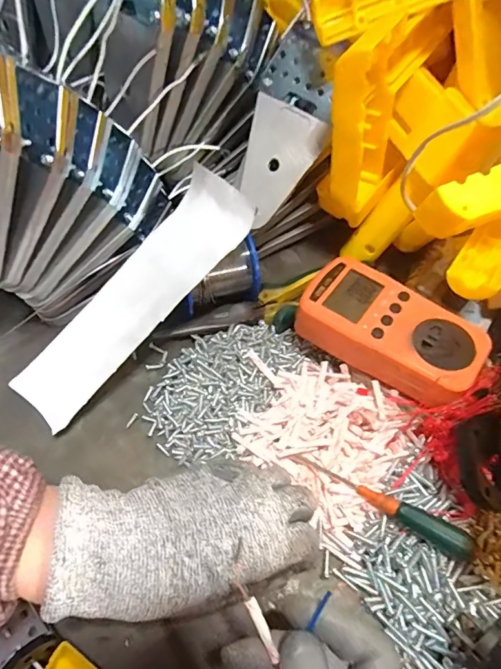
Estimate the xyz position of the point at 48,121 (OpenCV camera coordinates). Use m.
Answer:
(-0.116, -0.119, 0.265)

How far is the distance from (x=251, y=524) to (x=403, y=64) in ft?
1.08

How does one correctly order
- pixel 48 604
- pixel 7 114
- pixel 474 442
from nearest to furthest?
pixel 48 604 < pixel 7 114 < pixel 474 442

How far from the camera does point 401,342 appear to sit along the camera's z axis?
11.93 inches

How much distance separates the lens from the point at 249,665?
0.18 metres

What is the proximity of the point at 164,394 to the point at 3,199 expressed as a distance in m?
0.16

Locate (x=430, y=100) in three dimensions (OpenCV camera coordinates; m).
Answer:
(0.130, -0.165, 0.350)

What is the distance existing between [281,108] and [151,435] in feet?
0.87

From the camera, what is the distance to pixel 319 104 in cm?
35.6

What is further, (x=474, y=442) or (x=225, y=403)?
(x=225, y=403)

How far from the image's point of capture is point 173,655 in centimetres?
23.7

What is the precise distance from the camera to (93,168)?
0.30m

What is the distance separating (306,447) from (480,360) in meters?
0.13

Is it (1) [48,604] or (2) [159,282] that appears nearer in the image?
(1) [48,604]

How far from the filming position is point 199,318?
36.7 centimetres

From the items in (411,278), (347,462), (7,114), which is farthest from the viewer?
(411,278)

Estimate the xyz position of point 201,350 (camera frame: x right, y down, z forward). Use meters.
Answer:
(-0.041, 0.015, 0.355)

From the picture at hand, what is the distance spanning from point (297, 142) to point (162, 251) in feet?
0.43

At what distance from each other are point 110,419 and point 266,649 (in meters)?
0.20

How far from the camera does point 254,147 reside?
36.5 centimetres

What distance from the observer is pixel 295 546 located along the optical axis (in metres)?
0.22

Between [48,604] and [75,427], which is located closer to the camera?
[48,604]

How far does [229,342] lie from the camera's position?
0.35 m
